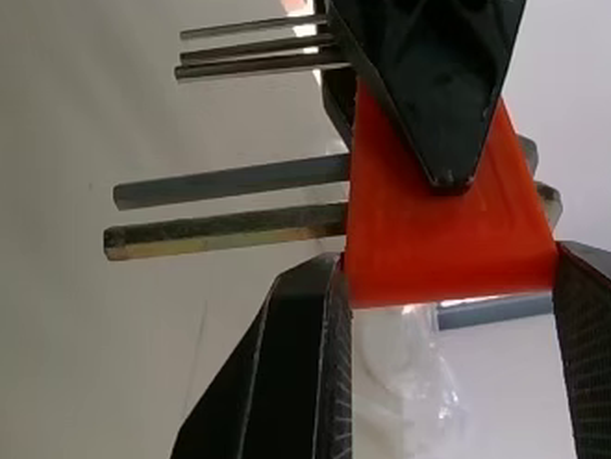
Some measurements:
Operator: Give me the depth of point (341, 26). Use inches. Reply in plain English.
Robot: Point (341, 26) sits 4.1 inches from the camera.
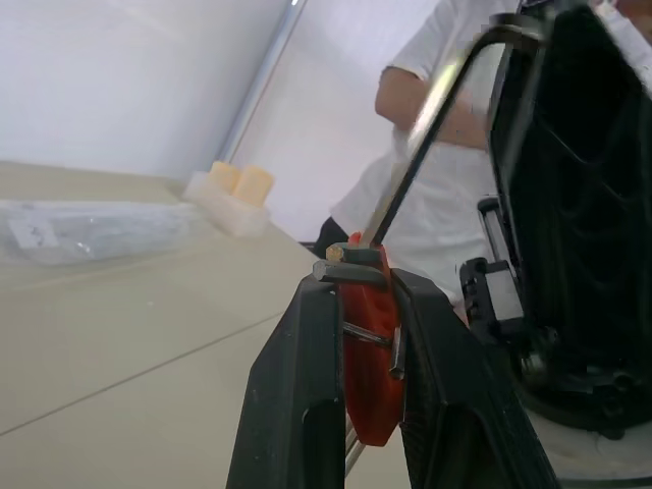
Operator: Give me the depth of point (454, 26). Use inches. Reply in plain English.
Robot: Point (454, 26) sits 29.4 inches from the camera.
